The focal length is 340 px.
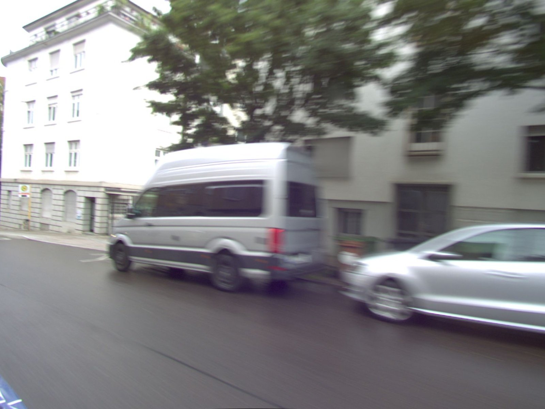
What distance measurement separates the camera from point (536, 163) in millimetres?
9420

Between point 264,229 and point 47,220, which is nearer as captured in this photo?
point 264,229

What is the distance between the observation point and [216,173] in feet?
22.5

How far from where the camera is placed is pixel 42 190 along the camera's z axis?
83.0 feet

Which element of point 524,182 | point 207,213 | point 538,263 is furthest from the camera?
point 524,182

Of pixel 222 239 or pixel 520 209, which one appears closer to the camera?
pixel 222 239

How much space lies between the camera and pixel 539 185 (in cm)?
925

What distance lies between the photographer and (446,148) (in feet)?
34.4

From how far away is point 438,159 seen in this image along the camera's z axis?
10574 millimetres

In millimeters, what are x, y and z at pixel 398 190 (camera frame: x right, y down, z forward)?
(4123, -435, 11344)

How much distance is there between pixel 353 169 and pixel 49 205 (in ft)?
78.0

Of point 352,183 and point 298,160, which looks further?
point 352,183

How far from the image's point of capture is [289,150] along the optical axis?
6317mm

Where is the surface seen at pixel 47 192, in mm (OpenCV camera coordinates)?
(-17161, -866, 25200)

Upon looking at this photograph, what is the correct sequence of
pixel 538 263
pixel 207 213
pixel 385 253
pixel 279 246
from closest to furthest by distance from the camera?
pixel 538 263 < pixel 385 253 < pixel 279 246 < pixel 207 213

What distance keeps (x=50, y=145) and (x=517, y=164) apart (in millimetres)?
28490

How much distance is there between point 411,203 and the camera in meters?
11.2

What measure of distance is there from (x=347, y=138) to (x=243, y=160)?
6.72 m

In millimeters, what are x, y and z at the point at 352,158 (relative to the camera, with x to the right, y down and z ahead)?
(2915, -1617, 12542)

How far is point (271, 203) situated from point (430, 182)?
671 centimetres

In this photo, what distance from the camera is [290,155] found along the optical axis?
6.28m

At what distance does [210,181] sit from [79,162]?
807 inches

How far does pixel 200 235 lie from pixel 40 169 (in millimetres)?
25184
